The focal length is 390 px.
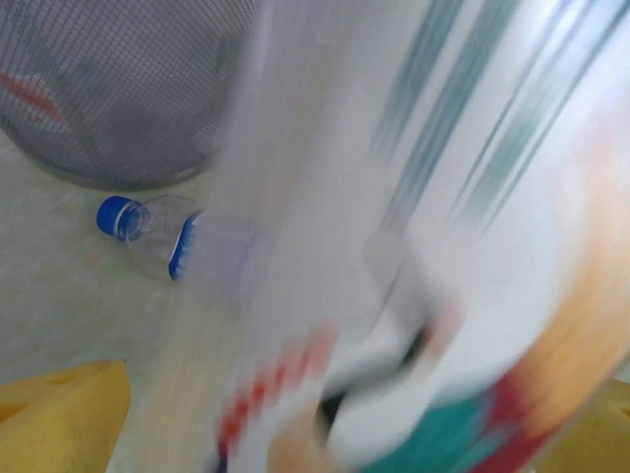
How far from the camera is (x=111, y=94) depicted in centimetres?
22.3

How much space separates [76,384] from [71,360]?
0.726ft

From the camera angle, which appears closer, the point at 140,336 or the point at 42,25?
the point at 42,25

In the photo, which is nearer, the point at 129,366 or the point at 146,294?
the point at 129,366

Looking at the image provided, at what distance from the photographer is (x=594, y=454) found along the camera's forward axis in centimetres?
7.0

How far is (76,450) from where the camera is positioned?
0.244 feet

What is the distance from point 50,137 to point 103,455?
0.247 meters

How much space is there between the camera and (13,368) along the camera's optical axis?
247 millimetres

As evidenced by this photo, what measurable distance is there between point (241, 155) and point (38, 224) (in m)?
0.166

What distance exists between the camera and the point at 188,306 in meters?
0.287

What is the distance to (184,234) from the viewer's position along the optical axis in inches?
9.91

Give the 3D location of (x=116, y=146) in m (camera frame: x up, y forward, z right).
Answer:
(0.062, 0.267, -0.138)

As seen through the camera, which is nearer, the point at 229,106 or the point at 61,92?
the point at 61,92

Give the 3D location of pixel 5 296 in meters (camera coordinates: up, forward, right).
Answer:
(-0.041, 0.264, -0.214)

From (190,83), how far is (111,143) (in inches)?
2.80

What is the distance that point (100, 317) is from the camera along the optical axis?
271 mm

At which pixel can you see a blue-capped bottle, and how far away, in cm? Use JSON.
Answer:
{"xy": [149, 232], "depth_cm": 30.3}

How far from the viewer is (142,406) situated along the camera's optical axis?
9.94 inches
